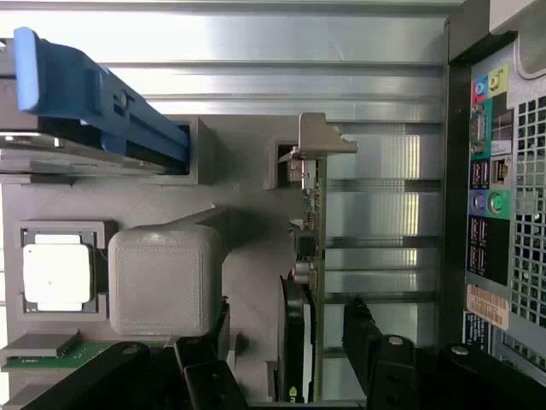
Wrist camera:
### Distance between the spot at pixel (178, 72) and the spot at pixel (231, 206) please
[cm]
roughly 13.2 cm

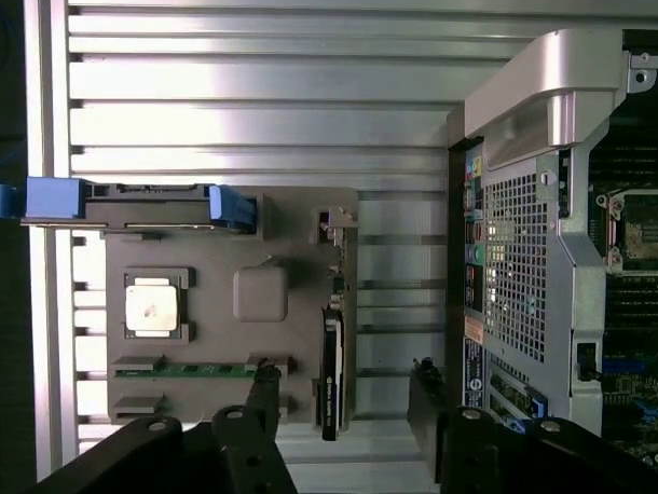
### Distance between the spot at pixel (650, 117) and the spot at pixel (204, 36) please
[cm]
roughly 36.9 cm

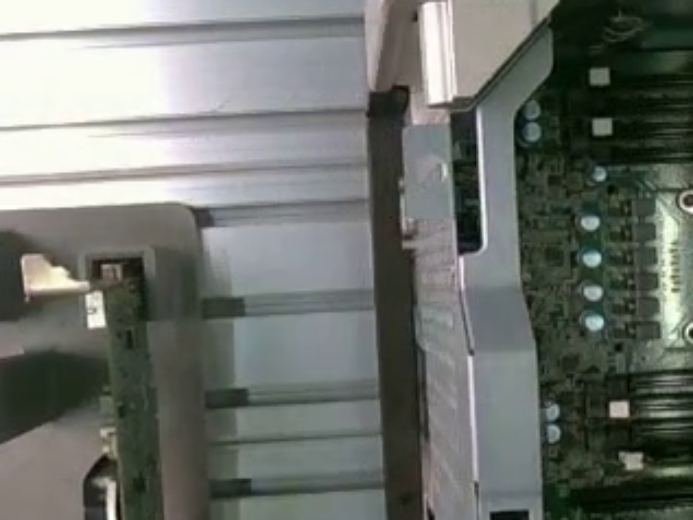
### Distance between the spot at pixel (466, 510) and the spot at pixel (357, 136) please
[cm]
roughly 19.7 cm

